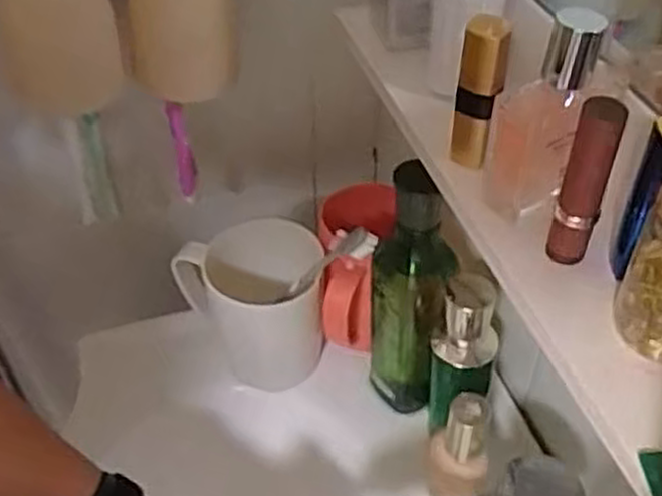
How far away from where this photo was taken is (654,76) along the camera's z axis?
37.2cm

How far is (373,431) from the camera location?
24.01 inches

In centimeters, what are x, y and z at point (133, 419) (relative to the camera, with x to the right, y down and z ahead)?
(-16.0, 13.9, 64.0)

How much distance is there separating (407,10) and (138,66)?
19.2cm

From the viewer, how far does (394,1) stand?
47.9cm

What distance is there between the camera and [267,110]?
80.0cm

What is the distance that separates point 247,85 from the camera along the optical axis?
783 millimetres

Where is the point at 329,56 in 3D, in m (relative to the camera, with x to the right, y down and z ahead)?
(-0.001, -0.178, 0.717)

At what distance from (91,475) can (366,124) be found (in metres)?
0.436

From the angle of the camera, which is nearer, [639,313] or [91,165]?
[639,313]

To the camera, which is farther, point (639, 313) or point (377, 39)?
point (377, 39)

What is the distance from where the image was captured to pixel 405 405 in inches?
23.86

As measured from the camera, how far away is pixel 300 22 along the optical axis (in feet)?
2.280

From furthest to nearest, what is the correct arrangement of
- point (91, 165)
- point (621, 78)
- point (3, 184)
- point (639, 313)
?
point (3, 184)
point (91, 165)
point (621, 78)
point (639, 313)

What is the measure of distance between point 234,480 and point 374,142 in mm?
354

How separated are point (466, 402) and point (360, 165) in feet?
1.250

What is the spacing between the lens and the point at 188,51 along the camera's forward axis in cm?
52.5

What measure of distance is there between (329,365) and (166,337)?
13.7 centimetres

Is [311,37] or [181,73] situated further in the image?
[311,37]

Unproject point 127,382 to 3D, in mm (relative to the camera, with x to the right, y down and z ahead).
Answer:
(-166, 109, 644)

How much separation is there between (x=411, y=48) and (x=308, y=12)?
0.217m

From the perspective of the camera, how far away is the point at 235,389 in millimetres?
635

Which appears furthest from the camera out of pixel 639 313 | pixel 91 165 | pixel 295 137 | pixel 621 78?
pixel 295 137
